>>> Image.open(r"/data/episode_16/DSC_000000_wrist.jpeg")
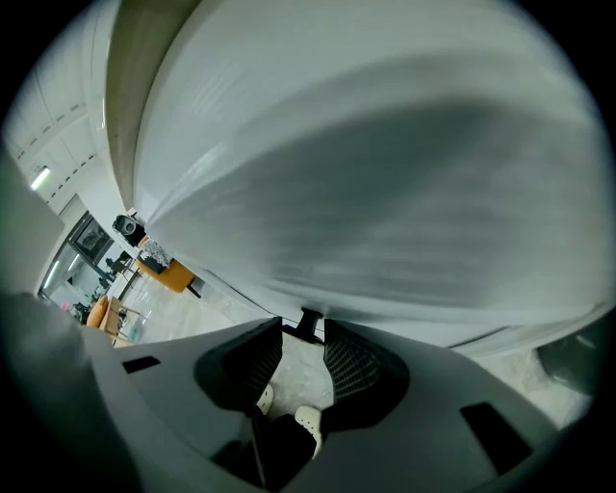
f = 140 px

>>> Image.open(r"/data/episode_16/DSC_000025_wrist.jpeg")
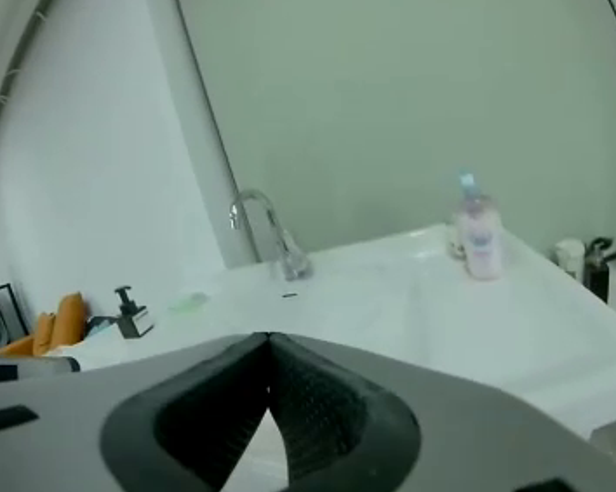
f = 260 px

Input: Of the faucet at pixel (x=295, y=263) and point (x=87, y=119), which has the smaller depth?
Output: Between the faucet at pixel (x=295, y=263) and point (x=87, y=119), the one closer to the camera is the faucet at pixel (x=295, y=263).
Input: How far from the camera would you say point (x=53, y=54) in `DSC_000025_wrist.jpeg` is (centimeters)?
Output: The distance from the camera to point (x=53, y=54) in `DSC_000025_wrist.jpeg` comes out to 86.6 cm.
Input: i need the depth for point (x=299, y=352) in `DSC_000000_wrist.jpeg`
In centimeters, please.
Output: From the lens, point (x=299, y=352) in `DSC_000000_wrist.jpeg` is about 54.6 cm away.
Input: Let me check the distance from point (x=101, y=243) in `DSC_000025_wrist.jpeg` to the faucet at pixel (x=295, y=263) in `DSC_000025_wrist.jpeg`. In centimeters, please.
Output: The straight-line distance between point (x=101, y=243) in `DSC_000025_wrist.jpeg` and the faucet at pixel (x=295, y=263) in `DSC_000025_wrist.jpeg` is 106.0 cm.
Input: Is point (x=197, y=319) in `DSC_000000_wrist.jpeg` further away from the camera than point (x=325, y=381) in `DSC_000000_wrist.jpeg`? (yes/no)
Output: yes
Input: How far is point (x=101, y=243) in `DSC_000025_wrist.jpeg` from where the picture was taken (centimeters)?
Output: Point (x=101, y=243) in `DSC_000025_wrist.jpeg` has a depth from the camera of 107.5 cm.
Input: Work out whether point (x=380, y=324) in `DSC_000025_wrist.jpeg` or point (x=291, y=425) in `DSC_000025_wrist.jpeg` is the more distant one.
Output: Looking at point (x=380, y=324) in `DSC_000025_wrist.jpeg` and point (x=291, y=425) in `DSC_000025_wrist.jpeg`, the one further back is point (x=380, y=324) in `DSC_000025_wrist.jpeg`.
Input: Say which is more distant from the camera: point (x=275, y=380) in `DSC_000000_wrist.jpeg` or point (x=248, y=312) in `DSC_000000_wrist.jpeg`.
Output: Between point (x=275, y=380) in `DSC_000000_wrist.jpeg` and point (x=248, y=312) in `DSC_000000_wrist.jpeg`, the object deeper in the scene is point (x=248, y=312) in `DSC_000000_wrist.jpeg`.
